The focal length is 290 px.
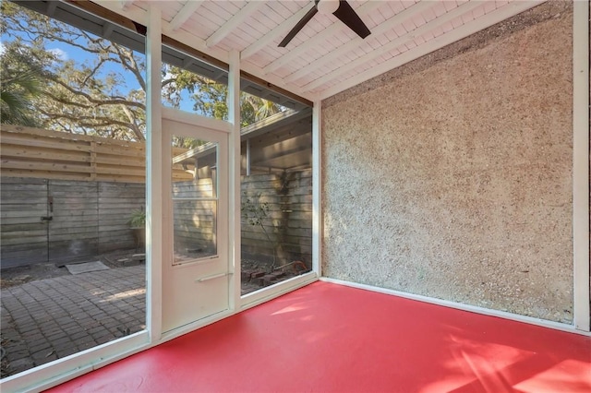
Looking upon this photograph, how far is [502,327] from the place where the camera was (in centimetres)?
278

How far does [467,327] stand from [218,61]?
369cm

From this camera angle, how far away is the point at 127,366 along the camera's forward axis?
216 centimetres

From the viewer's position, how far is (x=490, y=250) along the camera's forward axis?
3.11m

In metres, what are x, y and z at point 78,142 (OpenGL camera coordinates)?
(-1.71, 0.43, -2.27)

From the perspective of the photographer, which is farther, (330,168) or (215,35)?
(330,168)

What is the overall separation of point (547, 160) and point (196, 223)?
355cm

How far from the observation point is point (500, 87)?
3074mm

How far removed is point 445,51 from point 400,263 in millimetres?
2629

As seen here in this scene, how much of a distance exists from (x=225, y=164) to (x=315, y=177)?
172 centimetres

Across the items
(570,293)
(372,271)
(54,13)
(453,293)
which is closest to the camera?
(54,13)

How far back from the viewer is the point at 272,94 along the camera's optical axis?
400cm

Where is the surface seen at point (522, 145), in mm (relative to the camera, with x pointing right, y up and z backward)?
(2326, 526, -2957)

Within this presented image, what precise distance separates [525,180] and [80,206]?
13.6 feet

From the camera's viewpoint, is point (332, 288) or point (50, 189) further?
point (332, 288)

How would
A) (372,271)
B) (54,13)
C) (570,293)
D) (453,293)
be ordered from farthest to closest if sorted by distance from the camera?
(372,271), (453,293), (570,293), (54,13)

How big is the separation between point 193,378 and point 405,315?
2.18 metres

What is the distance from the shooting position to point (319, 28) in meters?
3.01

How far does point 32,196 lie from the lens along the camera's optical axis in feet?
6.87

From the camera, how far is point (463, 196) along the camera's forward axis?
10.8 feet

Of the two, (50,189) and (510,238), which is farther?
(510,238)

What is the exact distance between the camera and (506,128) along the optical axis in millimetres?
3045

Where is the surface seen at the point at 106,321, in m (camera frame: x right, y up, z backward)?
(-1.77, -1.18, -2.71)
